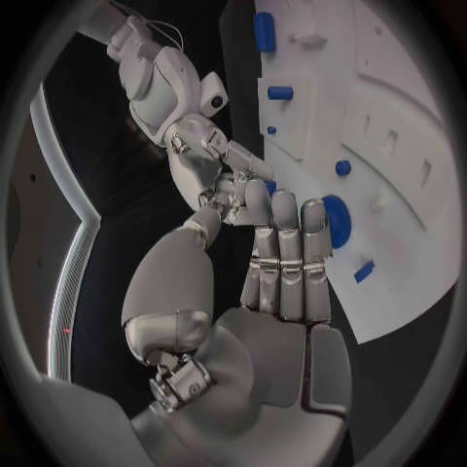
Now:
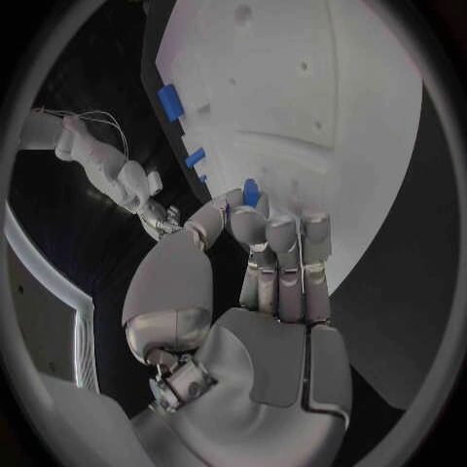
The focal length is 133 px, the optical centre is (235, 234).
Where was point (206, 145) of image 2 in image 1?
[298, 87]
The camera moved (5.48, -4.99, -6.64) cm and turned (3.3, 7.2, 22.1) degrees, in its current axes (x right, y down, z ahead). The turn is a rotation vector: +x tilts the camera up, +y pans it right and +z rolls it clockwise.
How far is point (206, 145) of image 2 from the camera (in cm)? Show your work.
Match in image 1: (298, 87)
Lens distortion: too large to triangulate
Depth ≈ 20.8 cm
